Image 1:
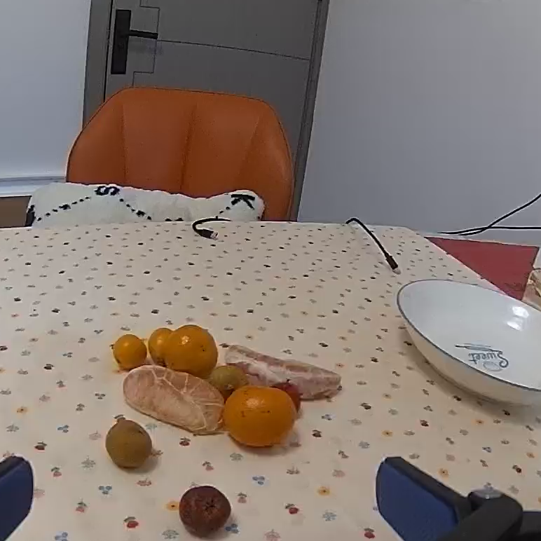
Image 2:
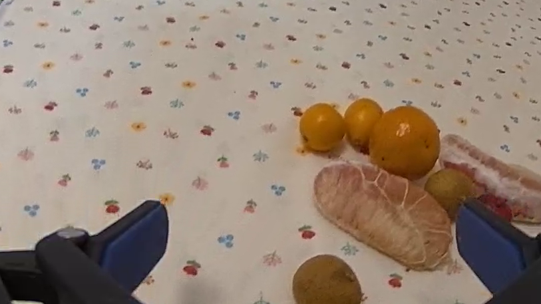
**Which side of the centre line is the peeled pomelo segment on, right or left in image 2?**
right

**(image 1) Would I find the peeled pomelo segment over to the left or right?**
left

